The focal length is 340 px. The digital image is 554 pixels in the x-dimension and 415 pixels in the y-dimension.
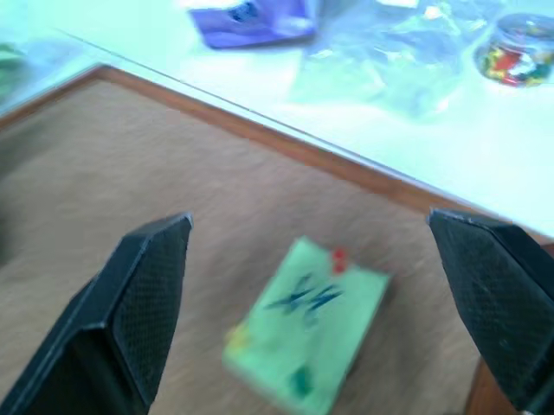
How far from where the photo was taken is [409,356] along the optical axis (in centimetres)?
14.8

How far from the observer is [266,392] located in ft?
0.46

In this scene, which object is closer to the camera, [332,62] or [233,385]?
[233,385]

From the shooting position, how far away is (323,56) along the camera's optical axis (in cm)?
31.9

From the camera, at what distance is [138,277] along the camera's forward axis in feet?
0.22

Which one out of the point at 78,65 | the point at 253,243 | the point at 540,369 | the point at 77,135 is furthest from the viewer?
the point at 78,65

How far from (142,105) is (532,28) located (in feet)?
1.13

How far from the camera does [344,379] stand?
14.3cm

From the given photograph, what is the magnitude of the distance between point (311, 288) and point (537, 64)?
0.940 ft

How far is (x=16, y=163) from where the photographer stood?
0.24 m

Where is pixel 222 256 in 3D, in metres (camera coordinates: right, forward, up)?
(-0.028, 0.188, -0.027)

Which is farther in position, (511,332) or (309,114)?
(309,114)

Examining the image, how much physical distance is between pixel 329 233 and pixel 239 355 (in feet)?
0.27

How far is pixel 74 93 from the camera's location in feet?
1.01

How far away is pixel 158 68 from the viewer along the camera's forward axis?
0.35 m

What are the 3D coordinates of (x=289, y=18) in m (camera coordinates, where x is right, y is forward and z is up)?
(0.016, 0.314, 0.174)

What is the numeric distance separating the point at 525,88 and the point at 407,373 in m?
0.28

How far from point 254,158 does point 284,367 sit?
140 millimetres

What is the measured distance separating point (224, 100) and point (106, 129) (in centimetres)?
10.1

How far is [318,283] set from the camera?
0.17 meters

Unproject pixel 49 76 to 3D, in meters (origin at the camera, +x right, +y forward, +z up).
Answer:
(-0.227, 0.345, 0.133)

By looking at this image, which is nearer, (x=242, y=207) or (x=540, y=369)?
(x=540, y=369)

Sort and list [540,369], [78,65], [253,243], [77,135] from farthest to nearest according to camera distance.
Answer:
[78,65]
[77,135]
[253,243]
[540,369]
